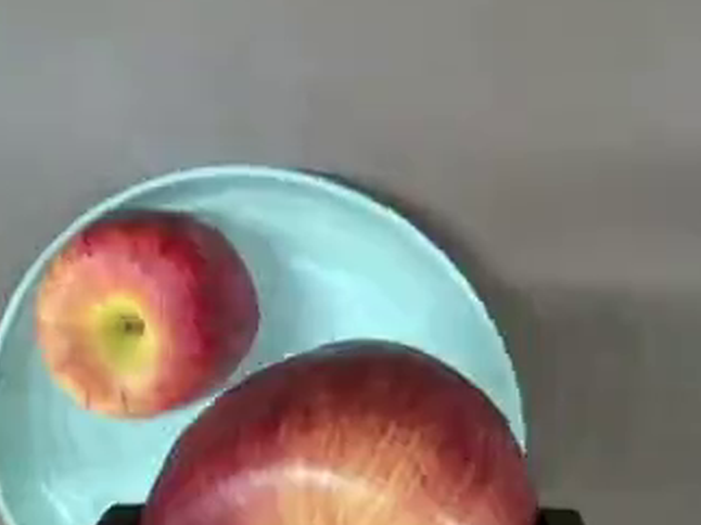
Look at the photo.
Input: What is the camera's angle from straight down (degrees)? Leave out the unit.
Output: 12
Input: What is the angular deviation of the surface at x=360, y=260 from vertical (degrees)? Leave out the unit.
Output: 75
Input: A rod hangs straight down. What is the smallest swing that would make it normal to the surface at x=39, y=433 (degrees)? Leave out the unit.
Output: 16
